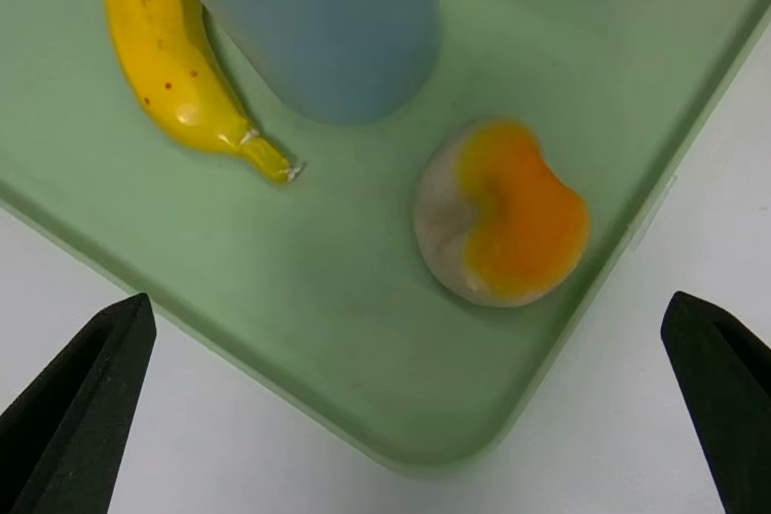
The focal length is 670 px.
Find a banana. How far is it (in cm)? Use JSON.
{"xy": [163, 63], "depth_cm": 23.9}
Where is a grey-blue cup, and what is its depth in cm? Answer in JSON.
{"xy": [322, 41], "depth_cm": 18.4}
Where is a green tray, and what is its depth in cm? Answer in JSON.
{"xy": [322, 320], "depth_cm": 25.3}
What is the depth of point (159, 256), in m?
0.269
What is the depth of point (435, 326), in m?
0.245
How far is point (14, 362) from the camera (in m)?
0.281
